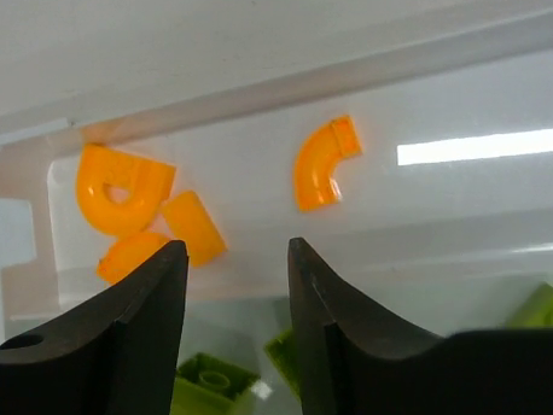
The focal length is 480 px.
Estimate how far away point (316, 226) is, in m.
0.20
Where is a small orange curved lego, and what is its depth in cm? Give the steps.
Pixel: (332, 142)
Edge pixels: (302, 211), (346, 116)
Apparent size = sqrt((346 - 302)^2 + (211 - 116)^2) = 105 px
Real size ≈ 4.3 cm
Depth = focal length * real size / apparent size = 480 * 4.3 / 105 = 19.7 cm
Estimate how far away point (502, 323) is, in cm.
17.7
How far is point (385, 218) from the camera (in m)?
0.19
